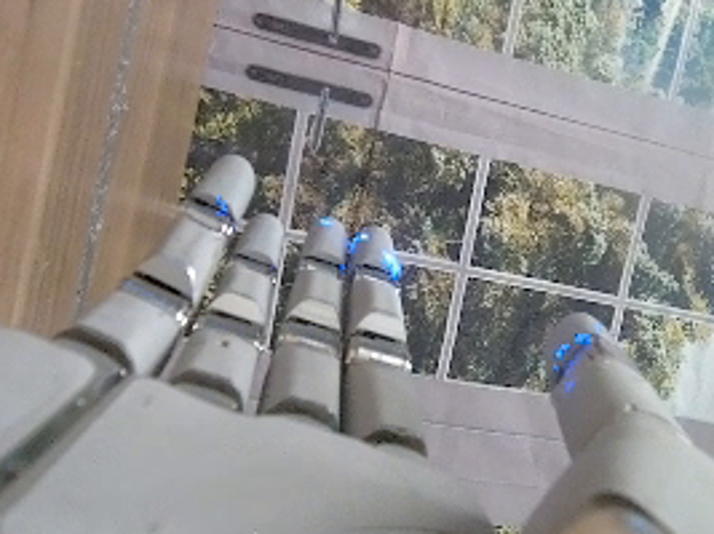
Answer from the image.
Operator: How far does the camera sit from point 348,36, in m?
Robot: around 0.584 metres
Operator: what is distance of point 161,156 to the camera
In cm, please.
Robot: around 46.5 centimetres
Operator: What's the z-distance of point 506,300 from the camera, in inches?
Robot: around 25.1 inches
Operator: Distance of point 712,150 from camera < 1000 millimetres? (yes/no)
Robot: yes
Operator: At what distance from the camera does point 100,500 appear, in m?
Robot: around 0.063 metres
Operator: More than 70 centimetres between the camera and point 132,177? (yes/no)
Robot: no
